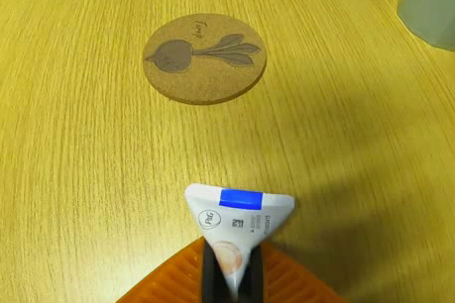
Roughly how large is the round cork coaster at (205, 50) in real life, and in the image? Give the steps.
Physical size ≈ 8.3 cm
Edges: (143, 58), (266, 58)
Size in the image = 266 − 143 = 123 px
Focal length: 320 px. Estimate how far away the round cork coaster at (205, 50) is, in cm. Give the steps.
Depth = focal length × physical size ÷ size in the image = 320 × 8.3 ÷ 123 = 21.6 cm
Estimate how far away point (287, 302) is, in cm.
9.0
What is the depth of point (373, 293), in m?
0.13
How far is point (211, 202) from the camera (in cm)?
13.5
